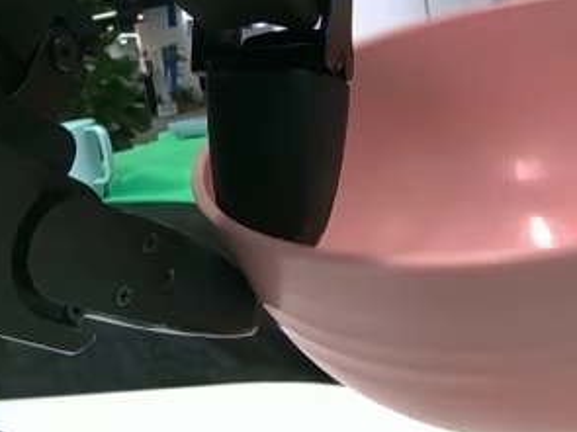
Distance (the bowl at (568, 212), the point at (288, 274)) (inches): 4.1
the bowl at (568, 212) minus the point at (570, 311) depth (inches): 3.7
the point at (20, 128) vs the point at (184, 284) nearer: point at (20, 128)
straight-line distance the point at (20, 128) to the point at (570, 311) (inches): 2.9
the point at (294, 192) depth estimate (inches): 5.2
measured depth of the point at (540, 417) (inches): 4.8
true distance the point at (540, 417) to the point at (294, 192) (inches): 2.0
the point at (323, 307) range from camera (inches): 4.7
